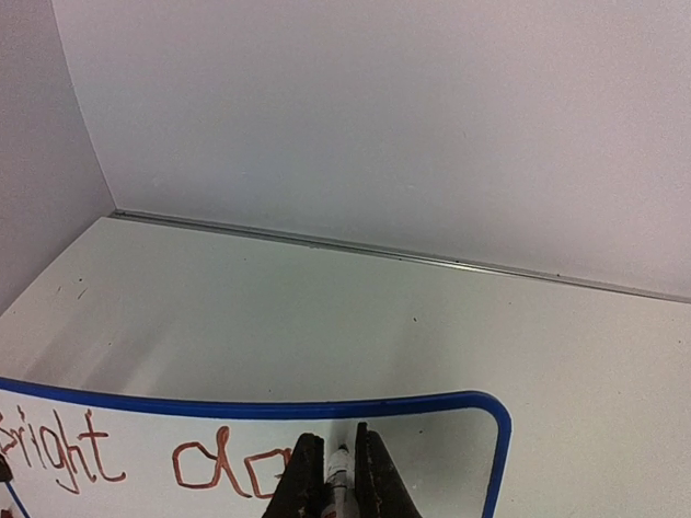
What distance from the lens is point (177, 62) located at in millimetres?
452

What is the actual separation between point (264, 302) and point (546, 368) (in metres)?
0.341

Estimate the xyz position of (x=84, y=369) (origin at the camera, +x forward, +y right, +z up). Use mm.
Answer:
(379, -324, -138)

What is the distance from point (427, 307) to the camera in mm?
441

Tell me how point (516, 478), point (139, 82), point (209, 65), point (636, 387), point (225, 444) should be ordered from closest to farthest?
1. point (225, 444)
2. point (516, 478)
3. point (636, 387)
4. point (209, 65)
5. point (139, 82)

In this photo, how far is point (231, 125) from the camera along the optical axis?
0.497 metres

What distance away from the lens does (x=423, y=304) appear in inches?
17.52

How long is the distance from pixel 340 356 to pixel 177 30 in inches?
18.65

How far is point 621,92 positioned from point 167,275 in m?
0.634

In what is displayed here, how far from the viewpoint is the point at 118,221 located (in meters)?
0.636

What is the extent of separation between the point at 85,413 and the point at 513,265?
0.517 meters

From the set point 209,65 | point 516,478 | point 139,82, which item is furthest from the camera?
point 139,82

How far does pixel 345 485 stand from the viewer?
0.262 feet

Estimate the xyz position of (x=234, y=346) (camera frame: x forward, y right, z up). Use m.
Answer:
(0.409, -0.126, -0.100)

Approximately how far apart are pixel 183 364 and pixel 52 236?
430 mm

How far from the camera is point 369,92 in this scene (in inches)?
16.30

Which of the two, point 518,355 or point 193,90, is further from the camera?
point 193,90

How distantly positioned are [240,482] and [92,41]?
0.668 metres

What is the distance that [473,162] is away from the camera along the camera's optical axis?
0.430 metres

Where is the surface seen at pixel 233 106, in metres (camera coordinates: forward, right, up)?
(0.477, -0.153, 0.210)

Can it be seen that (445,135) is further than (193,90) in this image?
No

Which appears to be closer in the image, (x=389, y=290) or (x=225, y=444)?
(x=225, y=444)

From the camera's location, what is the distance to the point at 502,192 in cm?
44.1
